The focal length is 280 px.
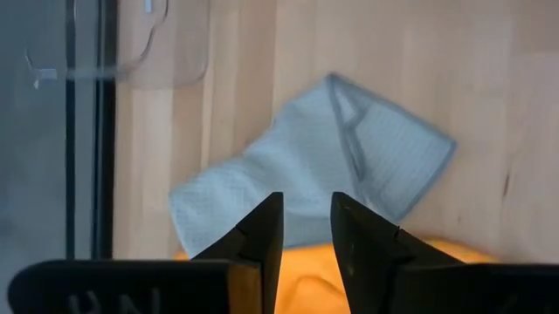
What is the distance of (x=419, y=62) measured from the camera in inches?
11.24

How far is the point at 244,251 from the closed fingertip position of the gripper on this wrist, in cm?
5.0

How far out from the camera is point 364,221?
79 mm

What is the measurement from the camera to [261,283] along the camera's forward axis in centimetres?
6.1

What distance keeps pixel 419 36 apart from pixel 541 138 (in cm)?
14.7

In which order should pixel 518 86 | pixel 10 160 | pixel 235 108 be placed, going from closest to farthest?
pixel 518 86 < pixel 235 108 < pixel 10 160

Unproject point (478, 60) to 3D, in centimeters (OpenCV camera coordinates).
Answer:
(18.9, -9.6, 27.0)

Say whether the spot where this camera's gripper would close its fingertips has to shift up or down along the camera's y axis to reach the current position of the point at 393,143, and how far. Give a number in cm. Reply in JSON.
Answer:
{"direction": "up", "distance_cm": 3.6}

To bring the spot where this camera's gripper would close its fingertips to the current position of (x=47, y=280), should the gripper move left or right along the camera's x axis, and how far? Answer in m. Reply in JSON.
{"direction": "left", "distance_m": 0.039}

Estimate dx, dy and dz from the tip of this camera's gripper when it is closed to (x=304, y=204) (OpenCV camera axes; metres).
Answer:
(0.015, 0.032, 0.212)

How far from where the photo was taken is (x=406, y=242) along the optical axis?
0.221ft

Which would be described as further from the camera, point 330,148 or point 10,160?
point 10,160

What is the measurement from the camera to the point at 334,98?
12.17 inches

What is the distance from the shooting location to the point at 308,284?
30.4 centimetres

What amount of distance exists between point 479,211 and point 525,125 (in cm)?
9.0

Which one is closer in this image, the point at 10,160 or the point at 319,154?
the point at 319,154

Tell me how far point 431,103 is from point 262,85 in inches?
7.29

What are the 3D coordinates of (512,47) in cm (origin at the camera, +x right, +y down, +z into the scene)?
(21.6, -10.5, 26.2)

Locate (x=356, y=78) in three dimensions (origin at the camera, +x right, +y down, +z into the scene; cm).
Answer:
(8.1, -8.7, 30.4)

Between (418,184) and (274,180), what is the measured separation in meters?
0.154

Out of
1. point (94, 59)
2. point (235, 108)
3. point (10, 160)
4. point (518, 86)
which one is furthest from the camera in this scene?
point (10, 160)

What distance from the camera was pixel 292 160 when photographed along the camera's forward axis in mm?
326

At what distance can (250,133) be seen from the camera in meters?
0.344

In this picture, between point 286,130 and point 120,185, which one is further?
point 120,185

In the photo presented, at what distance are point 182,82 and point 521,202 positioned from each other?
15.67 inches

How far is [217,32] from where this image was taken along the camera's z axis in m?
0.354

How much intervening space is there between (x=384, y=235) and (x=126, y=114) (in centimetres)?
42.0
